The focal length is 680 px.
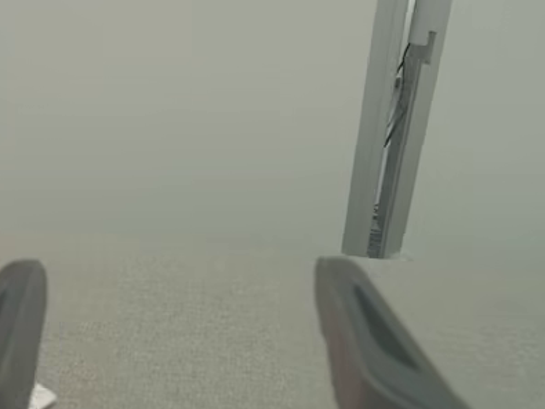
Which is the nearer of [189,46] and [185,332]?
[185,332]

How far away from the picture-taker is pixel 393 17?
735 mm

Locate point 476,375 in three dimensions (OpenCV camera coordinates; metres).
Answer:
(0.108, 0.092, 0.374)

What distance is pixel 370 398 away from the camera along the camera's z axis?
0.081 m

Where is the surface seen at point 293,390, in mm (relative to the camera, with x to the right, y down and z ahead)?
(10, 95, 345)

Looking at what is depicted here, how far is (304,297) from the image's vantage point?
44.6 centimetres

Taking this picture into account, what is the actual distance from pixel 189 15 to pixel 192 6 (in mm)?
10

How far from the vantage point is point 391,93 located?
76.8 cm

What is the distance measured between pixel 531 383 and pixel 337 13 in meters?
0.468

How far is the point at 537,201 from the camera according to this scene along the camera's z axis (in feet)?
2.664

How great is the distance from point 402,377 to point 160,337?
12.44 inches

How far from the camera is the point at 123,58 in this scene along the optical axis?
745 millimetres

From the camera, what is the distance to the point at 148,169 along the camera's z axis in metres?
0.794

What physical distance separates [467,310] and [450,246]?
0.396 meters

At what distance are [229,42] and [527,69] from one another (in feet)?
1.041

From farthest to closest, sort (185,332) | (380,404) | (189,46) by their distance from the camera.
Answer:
(189,46) > (185,332) > (380,404)

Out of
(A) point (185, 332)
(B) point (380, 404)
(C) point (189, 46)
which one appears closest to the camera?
(B) point (380, 404)

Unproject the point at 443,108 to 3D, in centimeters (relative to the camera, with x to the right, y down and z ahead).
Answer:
(18.5, -10.5, 77.8)

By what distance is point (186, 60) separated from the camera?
29.39 inches

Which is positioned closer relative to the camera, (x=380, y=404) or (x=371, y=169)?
(x=380, y=404)

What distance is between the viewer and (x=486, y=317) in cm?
44.2

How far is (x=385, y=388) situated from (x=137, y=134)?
2.384 feet
